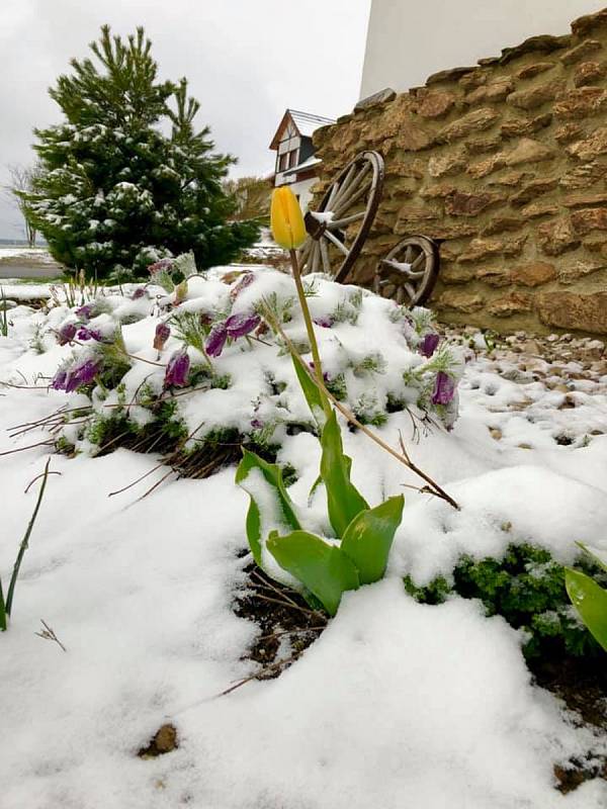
The estimated depth of the tulip stem located at [309, 329] from the camera is forty-two centimetres.
The estimated depth of the flowering shrub located at [240, 359] from the camera is seventy-one centimetres.
Between the flowering shrub located at [240, 359] and the tulip stem located at [309, 329], the distance is thirty centimetres.
The length of the flowering shrub located at [240, 359] is about forty-eight centimetres.
